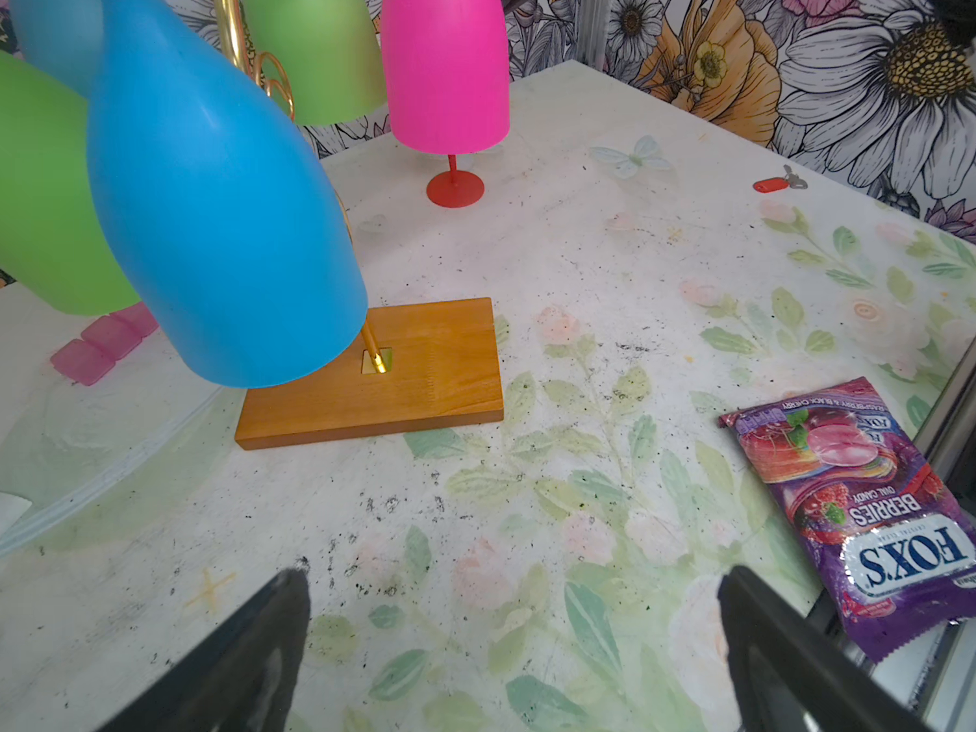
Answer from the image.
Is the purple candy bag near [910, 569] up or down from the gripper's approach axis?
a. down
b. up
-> a. down
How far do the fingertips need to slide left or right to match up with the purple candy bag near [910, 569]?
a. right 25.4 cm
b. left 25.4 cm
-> a. right 25.4 cm
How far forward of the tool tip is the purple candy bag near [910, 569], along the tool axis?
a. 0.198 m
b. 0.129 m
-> b. 0.129 m
